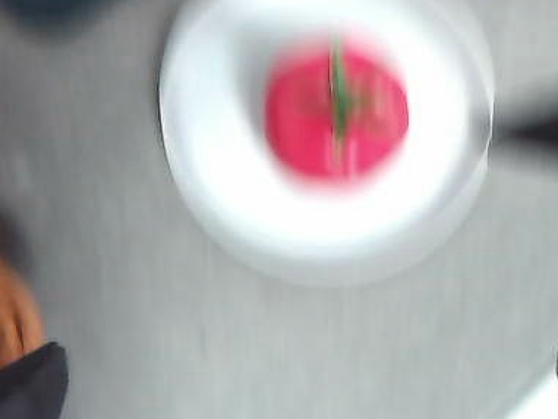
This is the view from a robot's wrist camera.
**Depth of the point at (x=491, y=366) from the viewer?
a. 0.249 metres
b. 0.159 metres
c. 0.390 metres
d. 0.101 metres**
c. 0.390 metres

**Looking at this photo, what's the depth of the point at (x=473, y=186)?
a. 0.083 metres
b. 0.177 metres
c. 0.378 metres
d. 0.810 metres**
c. 0.378 metres

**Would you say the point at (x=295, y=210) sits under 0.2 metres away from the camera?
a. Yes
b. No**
b. No

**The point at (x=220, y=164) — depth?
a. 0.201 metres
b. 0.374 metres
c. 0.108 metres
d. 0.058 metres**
b. 0.374 metres

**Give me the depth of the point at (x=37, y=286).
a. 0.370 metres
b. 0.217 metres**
a. 0.370 metres

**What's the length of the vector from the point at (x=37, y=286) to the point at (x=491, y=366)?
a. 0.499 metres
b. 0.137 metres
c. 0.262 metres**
c. 0.262 metres

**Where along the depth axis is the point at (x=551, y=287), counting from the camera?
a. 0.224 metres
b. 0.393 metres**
b. 0.393 metres

